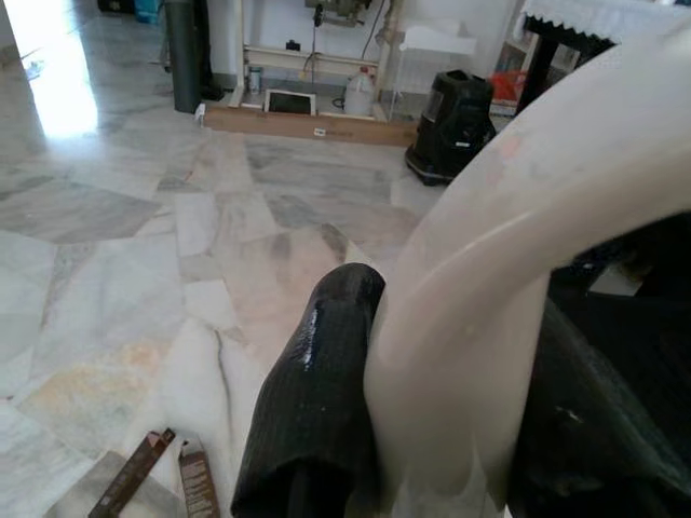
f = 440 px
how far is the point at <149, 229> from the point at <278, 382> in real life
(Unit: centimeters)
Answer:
Around 130.3 centimeters
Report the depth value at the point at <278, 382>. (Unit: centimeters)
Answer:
Around 6.1 centimeters
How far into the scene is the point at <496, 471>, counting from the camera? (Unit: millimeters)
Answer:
Around 59 millimeters
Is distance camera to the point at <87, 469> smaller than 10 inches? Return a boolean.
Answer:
False
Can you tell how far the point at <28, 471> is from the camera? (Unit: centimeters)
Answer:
Around 71.0 centimeters
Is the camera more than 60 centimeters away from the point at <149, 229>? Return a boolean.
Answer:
True
